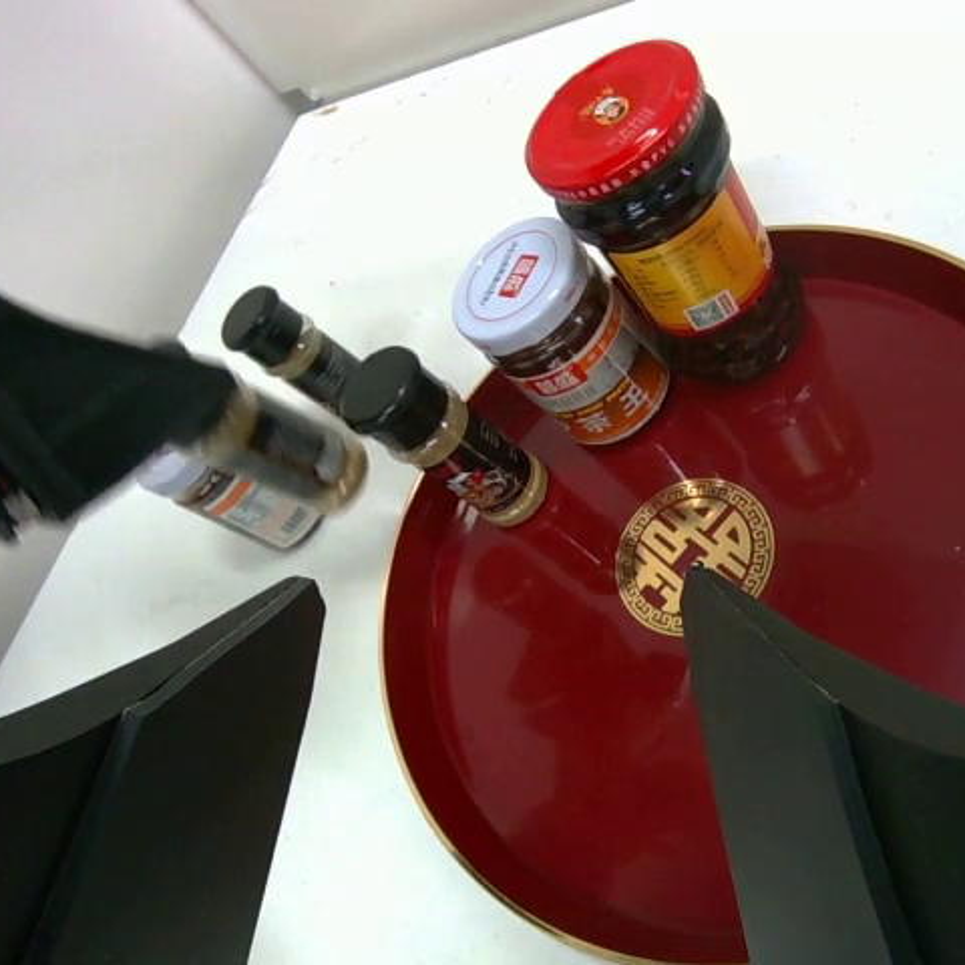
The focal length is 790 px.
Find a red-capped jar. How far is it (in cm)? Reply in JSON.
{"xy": [628, 145], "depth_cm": 25.2}
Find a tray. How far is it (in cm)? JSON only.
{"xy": [917, 491], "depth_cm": 29.0}
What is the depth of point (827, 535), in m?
0.302
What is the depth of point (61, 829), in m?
0.067
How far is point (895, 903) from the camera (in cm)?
6.5
